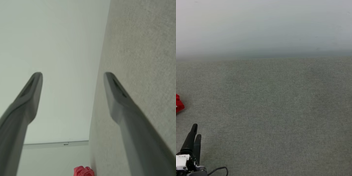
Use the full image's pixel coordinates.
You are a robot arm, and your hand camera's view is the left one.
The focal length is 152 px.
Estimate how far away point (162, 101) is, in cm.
17.7
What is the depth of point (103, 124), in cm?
41.6
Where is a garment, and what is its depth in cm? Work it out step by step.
Pixel: (84, 174)
Edges: (73, 173), (94, 173)
Span in pixels = 94 - 73 = 21 px
Actual span ≈ 7.1 cm
Depth = focal length × actual span / span in pixels = 152 × 7.1 / 21 = 51.4 cm
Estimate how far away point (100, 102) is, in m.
0.453
